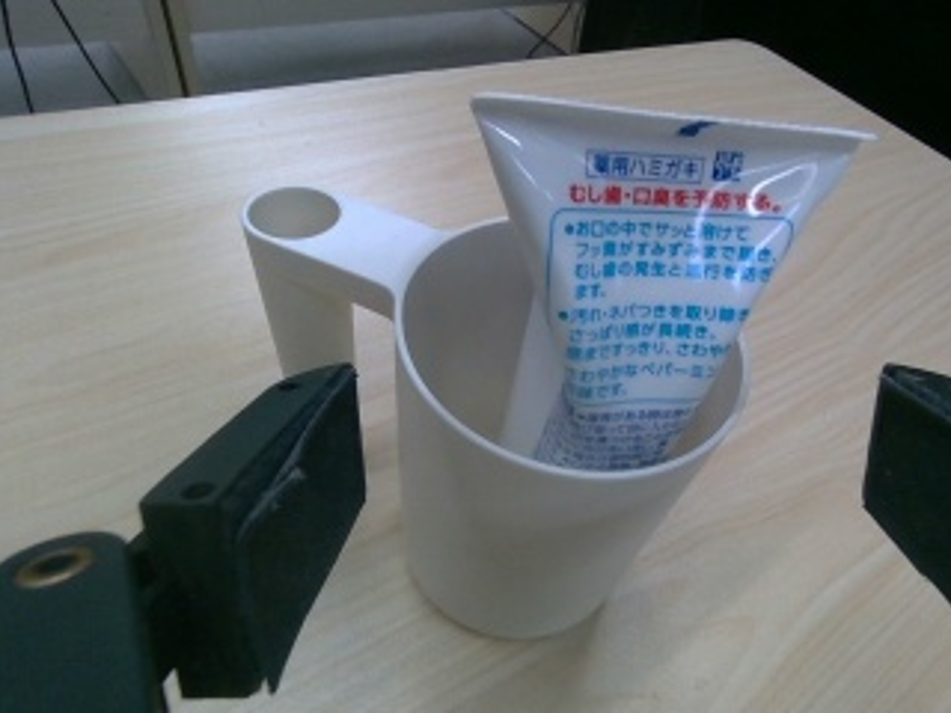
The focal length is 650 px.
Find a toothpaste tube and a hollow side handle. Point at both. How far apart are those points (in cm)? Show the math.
Toothpaste tube: pixel (661, 200), depth: about 9.8 cm
Hollow side handle: pixel (337, 251), depth: about 13.6 cm
Gap across the image: about 6.2 cm
Depth gap = 13.6 - 9.8 = 3.8 cm
Straight-line distance = sqrt(gap across the image^2 + depth gap^2) = sqrt(6.2^2 + 3.8^2) = 7.3 cm
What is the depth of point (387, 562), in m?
0.195
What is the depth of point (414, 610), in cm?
18.7
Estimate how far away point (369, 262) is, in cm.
13.6
